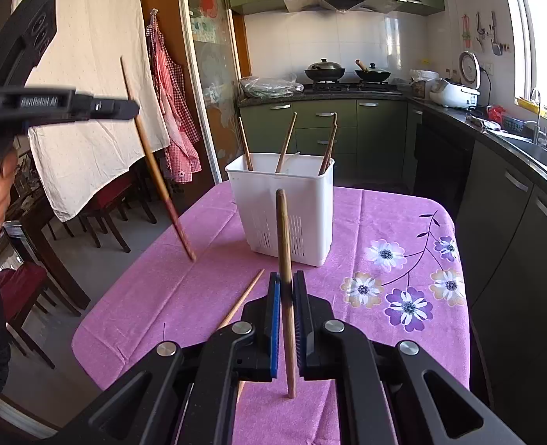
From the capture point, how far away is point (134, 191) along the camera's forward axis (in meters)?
1.756

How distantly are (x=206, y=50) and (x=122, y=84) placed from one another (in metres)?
0.571

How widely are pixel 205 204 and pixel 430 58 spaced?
2.351 meters

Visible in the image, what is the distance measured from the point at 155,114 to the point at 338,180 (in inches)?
57.50

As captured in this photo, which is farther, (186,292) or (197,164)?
(197,164)

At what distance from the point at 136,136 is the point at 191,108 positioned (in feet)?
1.119

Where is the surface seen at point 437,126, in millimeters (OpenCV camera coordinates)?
(900, -536, 1025)

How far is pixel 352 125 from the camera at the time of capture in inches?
63.71

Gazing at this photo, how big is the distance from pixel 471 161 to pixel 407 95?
958 mm

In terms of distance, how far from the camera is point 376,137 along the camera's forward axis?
1637 mm

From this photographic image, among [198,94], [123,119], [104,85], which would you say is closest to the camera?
[123,119]

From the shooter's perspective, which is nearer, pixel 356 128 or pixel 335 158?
pixel 356 128

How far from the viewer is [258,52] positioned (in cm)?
181.4

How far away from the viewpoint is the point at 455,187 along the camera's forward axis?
923 millimetres

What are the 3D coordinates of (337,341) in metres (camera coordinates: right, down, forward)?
(0.021, 0.040, 0.072)

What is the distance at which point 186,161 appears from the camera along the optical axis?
1261 mm

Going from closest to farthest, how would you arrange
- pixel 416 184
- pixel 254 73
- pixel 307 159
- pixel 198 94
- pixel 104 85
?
pixel 307 159 → pixel 104 85 → pixel 198 94 → pixel 416 184 → pixel 254 73

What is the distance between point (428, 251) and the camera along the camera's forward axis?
0.347 meters

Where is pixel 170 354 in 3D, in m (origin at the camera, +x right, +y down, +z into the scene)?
(-0.034, 0.043, 0.066)

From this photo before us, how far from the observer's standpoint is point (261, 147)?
1857mm

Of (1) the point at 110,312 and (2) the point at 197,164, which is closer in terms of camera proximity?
(1) the point at 110,312

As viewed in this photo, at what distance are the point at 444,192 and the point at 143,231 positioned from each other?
219.8cm

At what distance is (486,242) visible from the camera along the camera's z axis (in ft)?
2.250
